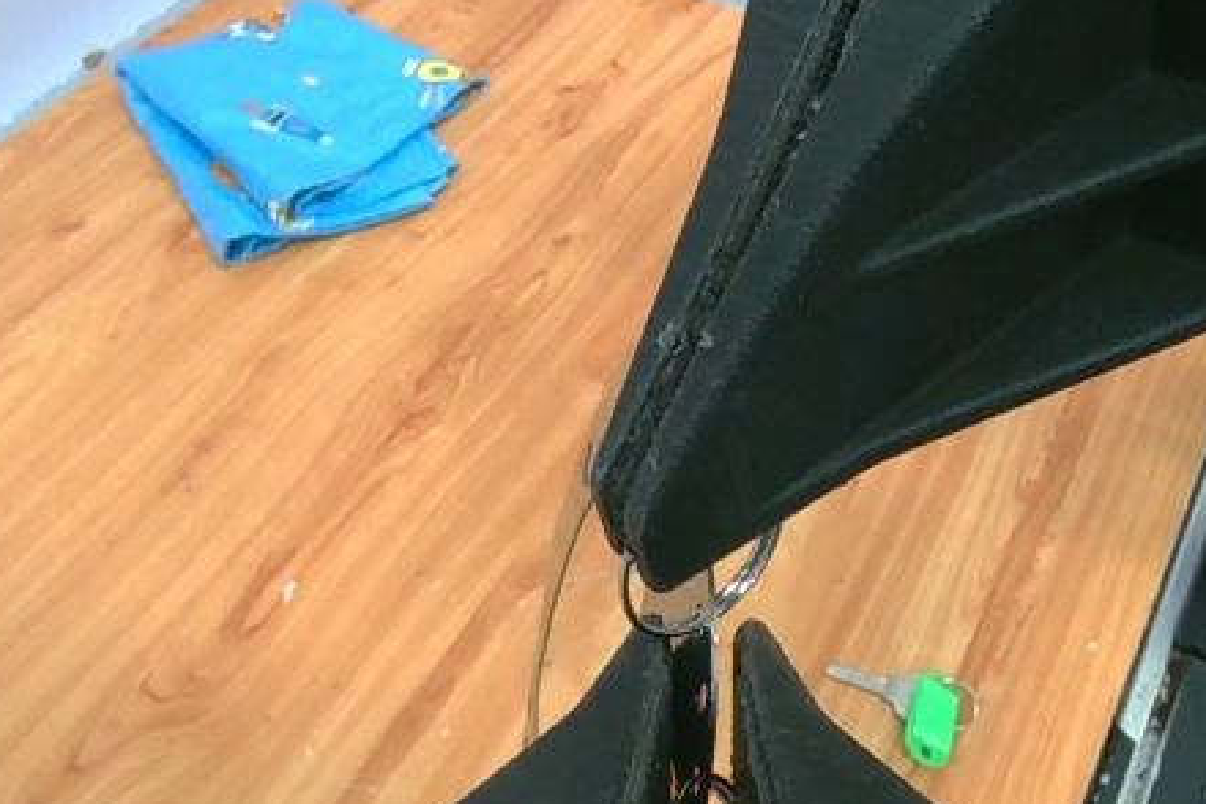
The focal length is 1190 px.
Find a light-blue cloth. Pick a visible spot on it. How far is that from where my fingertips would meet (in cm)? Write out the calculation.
Where the fingertips would meet: pixel (701, 629), depth ~ 14.9 cm
Light-blue cloth: pixel (288, 113), depth ~ 70.0 cm
Forward = object depth - fingertip depth = 70.0 - 14.9 = 55.1 cm
Right of the fingertips ~ -24.9 cm
Down from the fingertips ~ -23.8 cm
Straight-line distance = sqrt(forward**2 + right**2 + down**2) = sqrt(55.1**2 + (-24.9)**2 + (-23.8)**2) = 65.0 cm
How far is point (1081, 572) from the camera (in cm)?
56.5
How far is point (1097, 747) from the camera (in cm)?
51.3
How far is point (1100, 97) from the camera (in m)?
0.12
